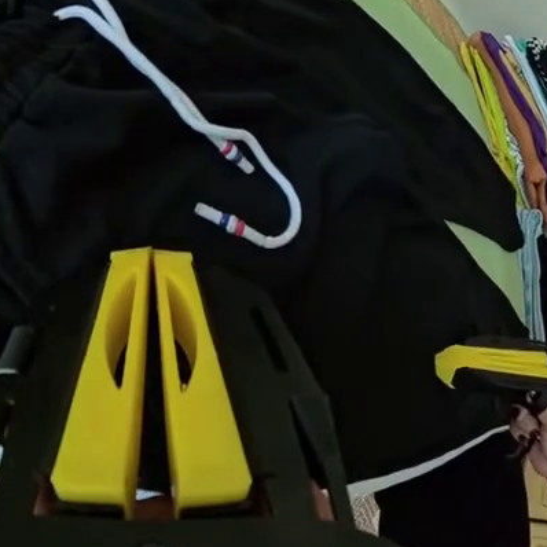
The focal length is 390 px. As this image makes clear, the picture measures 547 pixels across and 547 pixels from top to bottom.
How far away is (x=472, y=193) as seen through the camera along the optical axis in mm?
632

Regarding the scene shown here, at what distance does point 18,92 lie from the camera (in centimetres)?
15.0

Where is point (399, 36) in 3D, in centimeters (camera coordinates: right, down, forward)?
(23.9, -39.1, 59.1)

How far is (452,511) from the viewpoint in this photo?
0.516 metres

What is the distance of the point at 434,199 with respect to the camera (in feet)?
1.642

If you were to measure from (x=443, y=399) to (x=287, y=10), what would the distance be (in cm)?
43.6

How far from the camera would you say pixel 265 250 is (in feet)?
0.837

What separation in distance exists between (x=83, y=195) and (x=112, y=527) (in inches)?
6.43

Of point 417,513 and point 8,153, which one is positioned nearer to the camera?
point 8,153

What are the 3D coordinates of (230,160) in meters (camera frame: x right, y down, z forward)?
(-0.026, -0.075, 0.250)

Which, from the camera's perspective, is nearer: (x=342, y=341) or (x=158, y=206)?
(x=158, y=206)

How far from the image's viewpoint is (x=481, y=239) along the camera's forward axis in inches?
25.43

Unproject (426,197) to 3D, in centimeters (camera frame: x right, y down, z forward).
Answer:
(19.6, -9.2, 47.6)

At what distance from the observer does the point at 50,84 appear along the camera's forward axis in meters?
0.159

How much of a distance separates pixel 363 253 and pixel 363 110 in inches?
6.47

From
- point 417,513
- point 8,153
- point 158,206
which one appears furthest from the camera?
point 417,513

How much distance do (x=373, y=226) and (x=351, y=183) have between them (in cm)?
4.7

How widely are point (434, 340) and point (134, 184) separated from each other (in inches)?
14.12

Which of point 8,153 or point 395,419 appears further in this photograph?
point 395,419

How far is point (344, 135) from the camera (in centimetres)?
33.7

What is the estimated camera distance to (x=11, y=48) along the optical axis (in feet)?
0.490

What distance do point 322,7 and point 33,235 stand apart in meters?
0.402

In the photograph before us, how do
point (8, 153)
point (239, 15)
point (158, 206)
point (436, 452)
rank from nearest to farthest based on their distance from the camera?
point (8, 153)
point (158, 206)
point (239, 15)
point (436, 452)
